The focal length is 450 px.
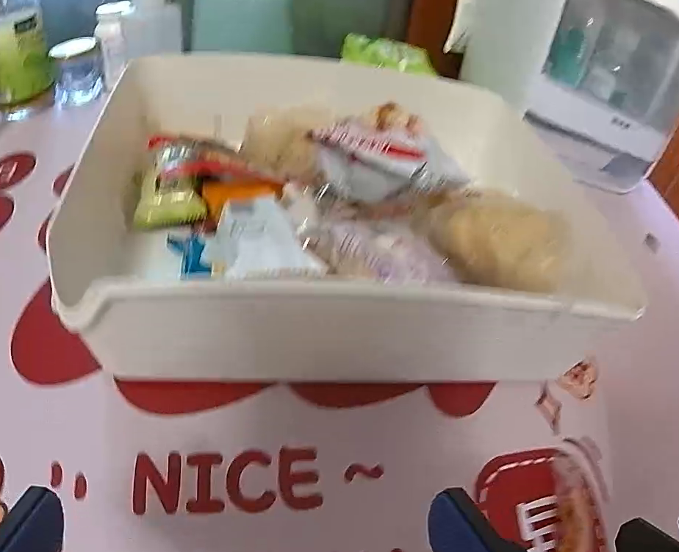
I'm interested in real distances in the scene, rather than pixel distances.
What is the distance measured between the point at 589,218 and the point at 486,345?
0.133 meters

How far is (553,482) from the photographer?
0.230 metres

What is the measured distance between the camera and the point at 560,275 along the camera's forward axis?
0.219m

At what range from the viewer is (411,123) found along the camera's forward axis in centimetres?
26.1

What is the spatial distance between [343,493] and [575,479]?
15.4 centimetres

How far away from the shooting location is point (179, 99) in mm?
332

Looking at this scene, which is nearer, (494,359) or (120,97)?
(494,359)

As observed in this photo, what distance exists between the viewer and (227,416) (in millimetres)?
215

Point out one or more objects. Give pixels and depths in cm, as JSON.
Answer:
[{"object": "mint canister", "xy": [243, 15], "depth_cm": 38.0}, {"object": "green tissue pack", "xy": [382, 55], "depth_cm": 42.3}]

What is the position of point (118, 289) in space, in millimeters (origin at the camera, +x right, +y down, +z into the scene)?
(-81, 3, 153)

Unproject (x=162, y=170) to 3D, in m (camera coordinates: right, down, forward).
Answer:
(-0.112, -0.073, 0.277)

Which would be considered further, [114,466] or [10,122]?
[10,122]

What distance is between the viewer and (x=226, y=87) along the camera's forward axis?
1.099ft

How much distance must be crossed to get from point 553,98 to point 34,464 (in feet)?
1.665

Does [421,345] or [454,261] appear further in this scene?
[454,261]

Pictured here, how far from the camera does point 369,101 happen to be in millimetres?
363

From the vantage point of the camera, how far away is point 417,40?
1.753 feet

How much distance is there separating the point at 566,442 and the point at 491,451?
62 mm
